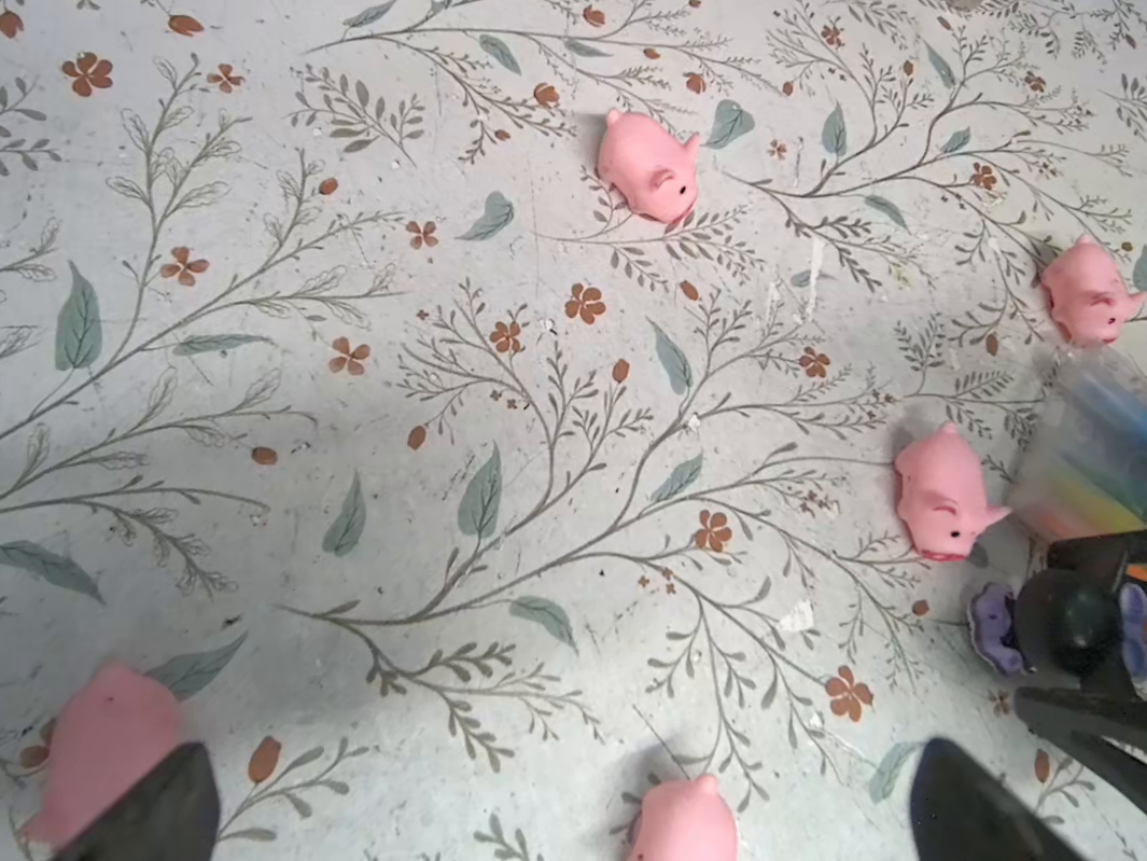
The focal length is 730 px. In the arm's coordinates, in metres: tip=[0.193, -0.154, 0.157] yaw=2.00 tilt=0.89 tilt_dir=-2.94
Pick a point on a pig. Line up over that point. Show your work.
Pig: pixel (681, 860)
Going straight down, the gripper lands at: (428, 735)
Gap right in the image ≈ 0.072 m
Gap up in the image ≈ -0.032 m
Image right, in the arm's axes = (cos(yaw), sin(yaw)) = (cos(2.00), sin(2.00)) = (-0.416, 0.909)
Image up, in the arm's axes = (-sin(yaw), cos(yaw)) = (-0.909, -0.416)
Move = gap right × image right + gap up × image up = 0.072 × (-0.416, 0.909) + (-0.032) × (-0.909, -0.416) = (-0.001, 0.079) m
Goal = tip + move = (0.193, -0.154) + (-0.001, 0.079) = (0.192, -0.075) m
Distance to move = √((-0.001)² + 0.079²) = 0.079 m
Lined up to begin with (within 0.02 m)? 0.079 ≥ 0.02, so no
